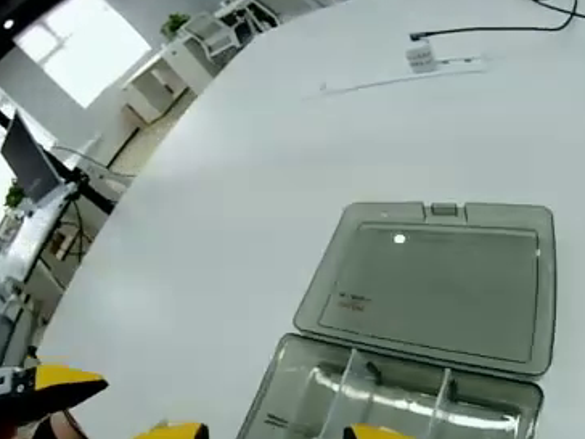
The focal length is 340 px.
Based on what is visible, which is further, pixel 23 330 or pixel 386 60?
pixel 23 330

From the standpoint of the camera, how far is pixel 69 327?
50.0cm

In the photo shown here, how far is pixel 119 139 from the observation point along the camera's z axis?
4626mm

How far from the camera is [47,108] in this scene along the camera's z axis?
12.384ft

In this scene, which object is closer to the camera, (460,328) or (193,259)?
(460,328)

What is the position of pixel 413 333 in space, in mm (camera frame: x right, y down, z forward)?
(74, 66, 185)

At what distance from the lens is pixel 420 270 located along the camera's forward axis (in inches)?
8.52

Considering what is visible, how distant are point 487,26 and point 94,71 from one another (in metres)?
5.44

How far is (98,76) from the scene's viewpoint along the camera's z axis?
4300mm

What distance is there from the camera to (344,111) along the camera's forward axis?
17.57 inches

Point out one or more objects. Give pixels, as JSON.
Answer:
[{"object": "clear plastic box", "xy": [392, 391]}]

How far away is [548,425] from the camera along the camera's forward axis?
127 millimetres

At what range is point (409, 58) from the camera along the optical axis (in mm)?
405

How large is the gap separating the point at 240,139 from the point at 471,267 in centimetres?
44.8

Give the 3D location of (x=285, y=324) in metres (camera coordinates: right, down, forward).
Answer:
(-0.006, 0.088, 0.276)

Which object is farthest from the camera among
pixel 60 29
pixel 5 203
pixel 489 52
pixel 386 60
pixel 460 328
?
pixel 60 29

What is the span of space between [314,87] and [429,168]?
31.2 cm

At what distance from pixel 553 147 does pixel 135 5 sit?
6427 mm
